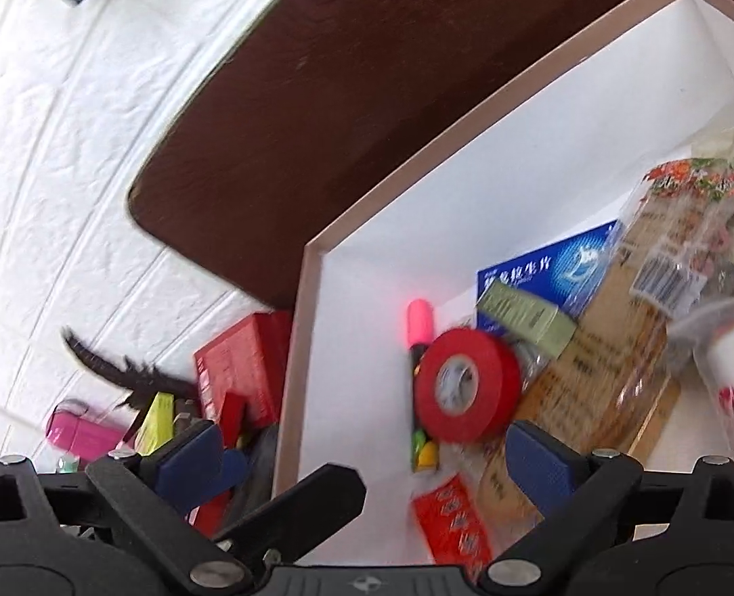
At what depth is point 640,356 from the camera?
0.692 ft

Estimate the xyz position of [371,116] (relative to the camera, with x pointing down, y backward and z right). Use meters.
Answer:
(-0.116, -0.310, 0.003)

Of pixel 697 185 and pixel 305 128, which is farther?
pixel 305 128

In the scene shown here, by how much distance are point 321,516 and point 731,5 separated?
26.3cm

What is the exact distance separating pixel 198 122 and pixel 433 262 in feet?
0.635

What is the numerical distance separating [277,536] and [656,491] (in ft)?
0.327

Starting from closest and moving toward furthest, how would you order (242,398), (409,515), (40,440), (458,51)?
(458,51) < (409,515) < (242,398) < (40,440)

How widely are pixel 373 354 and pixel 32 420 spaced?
0.781 metres

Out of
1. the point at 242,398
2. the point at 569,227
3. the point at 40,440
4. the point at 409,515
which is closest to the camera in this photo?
the point at 409,515

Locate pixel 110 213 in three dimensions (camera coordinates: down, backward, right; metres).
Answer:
(-0.076, -0.406, -0.228)

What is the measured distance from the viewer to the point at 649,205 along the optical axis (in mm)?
248

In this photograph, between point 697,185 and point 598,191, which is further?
point 598,191

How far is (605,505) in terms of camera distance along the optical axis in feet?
0.235

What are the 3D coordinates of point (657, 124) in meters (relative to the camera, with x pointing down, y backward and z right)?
(-0.107, -0.259, 0.176)

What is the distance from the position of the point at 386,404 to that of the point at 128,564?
28.9cm

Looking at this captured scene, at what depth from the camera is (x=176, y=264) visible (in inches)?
17.80

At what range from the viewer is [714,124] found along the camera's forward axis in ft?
0.816

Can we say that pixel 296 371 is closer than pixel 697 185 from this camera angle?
No

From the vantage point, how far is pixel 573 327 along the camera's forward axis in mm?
257

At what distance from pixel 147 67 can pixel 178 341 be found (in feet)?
1.074

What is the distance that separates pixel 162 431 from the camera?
52.5cm

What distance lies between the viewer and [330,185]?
354 millimetres

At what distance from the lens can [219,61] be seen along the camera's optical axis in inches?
11.33
